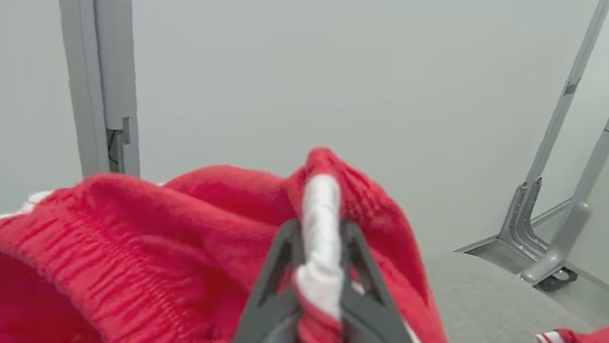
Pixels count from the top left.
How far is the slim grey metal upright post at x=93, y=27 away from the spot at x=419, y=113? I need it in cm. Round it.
58 centimeters
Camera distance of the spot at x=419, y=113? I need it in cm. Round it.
89 centimeters
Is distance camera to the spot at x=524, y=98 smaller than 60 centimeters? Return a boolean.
False
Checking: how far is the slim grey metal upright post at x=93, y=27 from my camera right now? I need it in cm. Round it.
52 centimeters
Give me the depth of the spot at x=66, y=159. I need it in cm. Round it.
55 centimeters
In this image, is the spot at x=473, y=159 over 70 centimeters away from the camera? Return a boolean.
True
